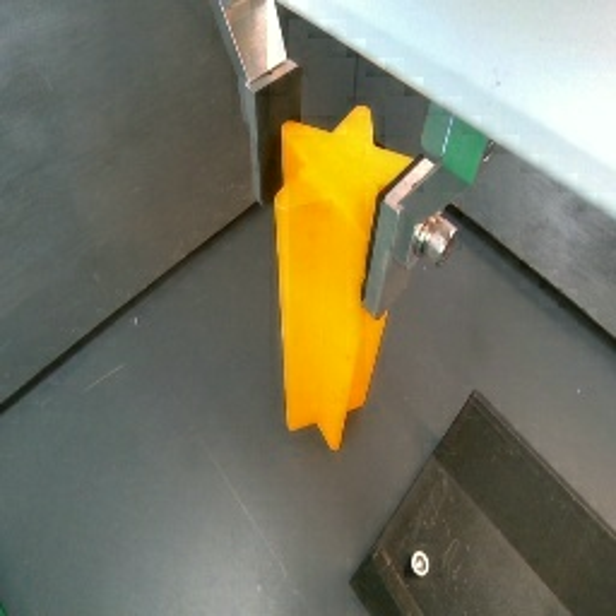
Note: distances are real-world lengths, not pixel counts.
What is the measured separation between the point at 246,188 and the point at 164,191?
0.068m

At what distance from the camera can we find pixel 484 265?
12.15 inches

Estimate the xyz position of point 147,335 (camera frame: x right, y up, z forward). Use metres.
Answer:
(-0.113, -0.014, 0.277)

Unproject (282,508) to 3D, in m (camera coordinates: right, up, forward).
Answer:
(-0.011, -0.090, 0.227)

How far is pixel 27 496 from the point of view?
0.747 ft

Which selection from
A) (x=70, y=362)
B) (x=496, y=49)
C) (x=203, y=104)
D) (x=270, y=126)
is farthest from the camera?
(x=203, y=104)

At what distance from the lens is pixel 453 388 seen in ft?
0.859

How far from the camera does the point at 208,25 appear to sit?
0.963 ft

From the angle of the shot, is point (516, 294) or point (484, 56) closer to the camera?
point (484, 56)

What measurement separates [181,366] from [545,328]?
27.1cm

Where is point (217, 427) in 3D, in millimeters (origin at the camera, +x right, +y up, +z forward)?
(-55, -58, 248)

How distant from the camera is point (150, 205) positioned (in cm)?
28.2

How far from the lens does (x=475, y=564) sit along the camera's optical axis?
208 millimetres

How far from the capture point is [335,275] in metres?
0.155

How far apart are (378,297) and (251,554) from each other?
0.496 ft

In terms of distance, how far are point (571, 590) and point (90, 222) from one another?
337 millimetres

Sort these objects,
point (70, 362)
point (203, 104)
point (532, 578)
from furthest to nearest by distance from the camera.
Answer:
point (203, 104), point (70, 362), point (532, 578)

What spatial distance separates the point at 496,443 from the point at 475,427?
1.3 centimetres

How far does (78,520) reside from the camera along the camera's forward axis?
8.75 inches

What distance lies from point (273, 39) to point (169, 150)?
17.4 cm

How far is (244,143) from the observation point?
31.7cm

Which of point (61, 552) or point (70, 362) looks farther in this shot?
point (70, 362)

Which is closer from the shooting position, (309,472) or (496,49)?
(496,49)
